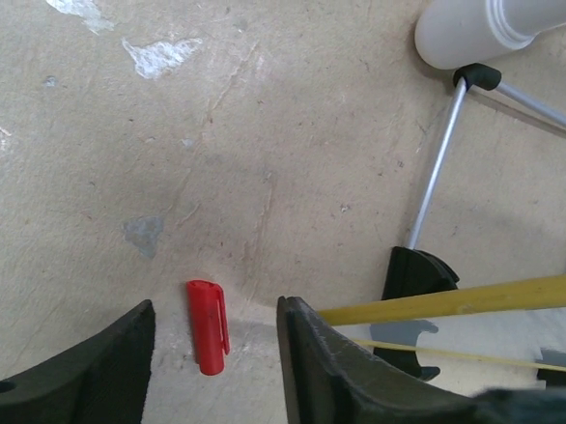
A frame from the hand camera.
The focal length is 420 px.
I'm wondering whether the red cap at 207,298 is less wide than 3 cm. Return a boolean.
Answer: true
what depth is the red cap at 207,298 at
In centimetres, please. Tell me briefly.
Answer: From where the picture was taken, the red cap at 207,298 is about 17.7 cm away.
